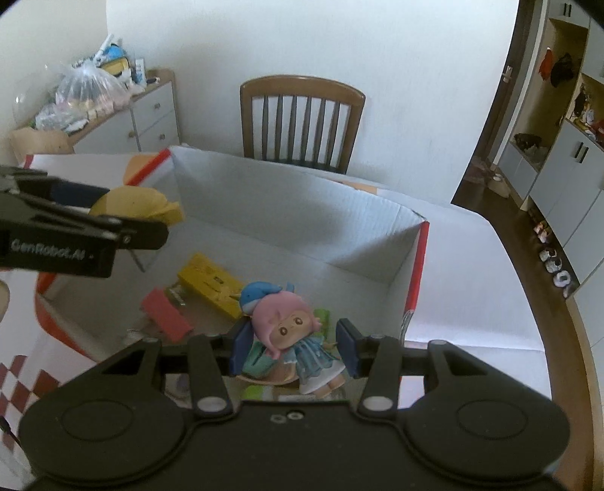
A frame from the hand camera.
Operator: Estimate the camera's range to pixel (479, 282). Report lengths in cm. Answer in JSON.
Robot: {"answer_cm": 33}
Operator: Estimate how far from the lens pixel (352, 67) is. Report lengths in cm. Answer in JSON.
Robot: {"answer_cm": 82}
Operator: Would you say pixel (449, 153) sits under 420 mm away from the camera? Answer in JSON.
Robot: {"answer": false}
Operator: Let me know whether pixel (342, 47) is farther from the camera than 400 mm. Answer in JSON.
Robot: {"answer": true}
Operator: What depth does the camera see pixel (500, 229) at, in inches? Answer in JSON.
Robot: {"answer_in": 67}
